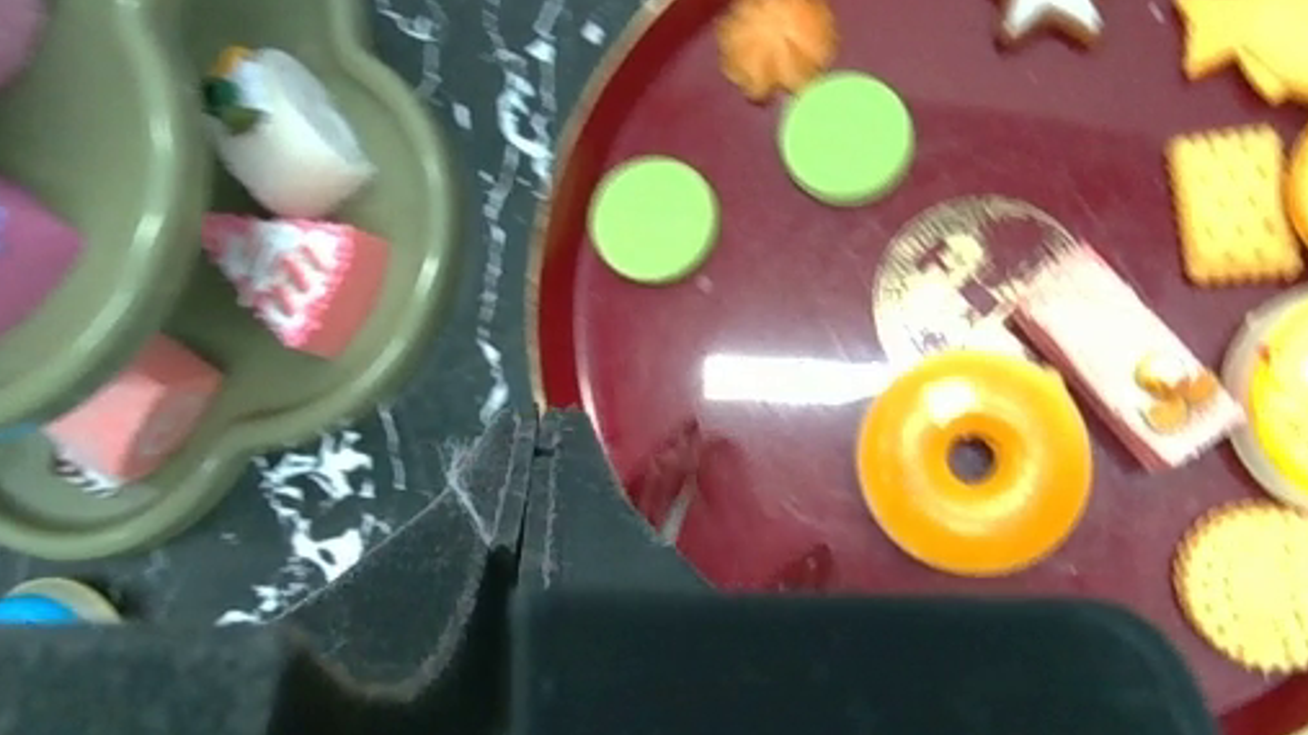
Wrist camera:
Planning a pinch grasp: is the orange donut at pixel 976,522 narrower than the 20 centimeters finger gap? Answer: yes
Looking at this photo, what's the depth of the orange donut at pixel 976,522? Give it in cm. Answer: Roughly 33.1 centimeters from the viewpoint.
